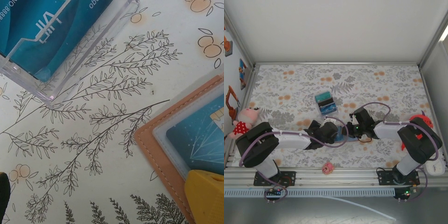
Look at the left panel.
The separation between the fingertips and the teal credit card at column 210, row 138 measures 6.4 cm.
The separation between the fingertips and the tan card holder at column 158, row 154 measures 4.1 cm.
